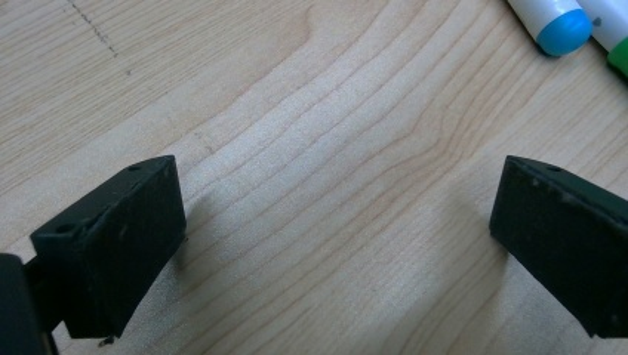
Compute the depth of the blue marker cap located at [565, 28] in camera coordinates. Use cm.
10.9 cm
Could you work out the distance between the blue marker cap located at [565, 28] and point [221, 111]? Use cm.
12.1 cm
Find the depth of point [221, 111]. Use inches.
4.4 in
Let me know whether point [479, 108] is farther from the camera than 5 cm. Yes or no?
Yes
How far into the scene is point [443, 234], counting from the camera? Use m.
0.095 m
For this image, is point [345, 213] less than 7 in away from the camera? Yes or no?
Yes
